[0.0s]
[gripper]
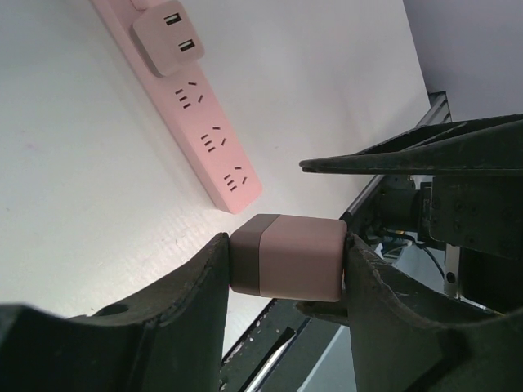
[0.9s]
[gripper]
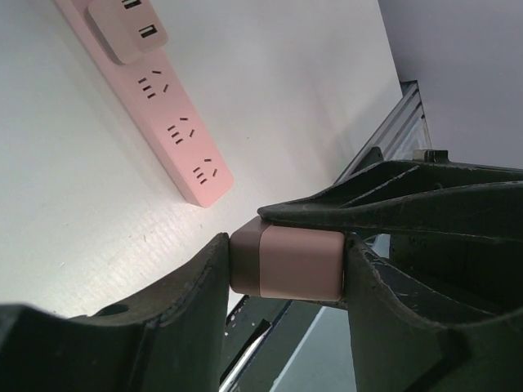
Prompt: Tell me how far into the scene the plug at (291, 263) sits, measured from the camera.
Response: Around 13.4 cm.

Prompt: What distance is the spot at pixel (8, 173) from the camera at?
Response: Around 25.1 cm.

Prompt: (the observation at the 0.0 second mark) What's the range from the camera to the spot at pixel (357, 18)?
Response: Around 48.3 cm.

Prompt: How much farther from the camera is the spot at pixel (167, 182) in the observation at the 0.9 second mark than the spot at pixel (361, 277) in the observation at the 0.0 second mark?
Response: 23.1 cm.

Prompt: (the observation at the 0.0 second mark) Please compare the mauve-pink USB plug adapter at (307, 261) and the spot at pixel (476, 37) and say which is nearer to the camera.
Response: The mauve-pink USB plug adapter at (307, 261).

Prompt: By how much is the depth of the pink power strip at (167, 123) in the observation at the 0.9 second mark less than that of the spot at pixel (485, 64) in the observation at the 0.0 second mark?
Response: 29.9 cm.

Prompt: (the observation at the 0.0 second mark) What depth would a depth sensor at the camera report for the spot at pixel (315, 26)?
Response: Around 43.1 cm.

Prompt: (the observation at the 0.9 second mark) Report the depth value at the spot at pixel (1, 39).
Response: Around 24.5 cm.

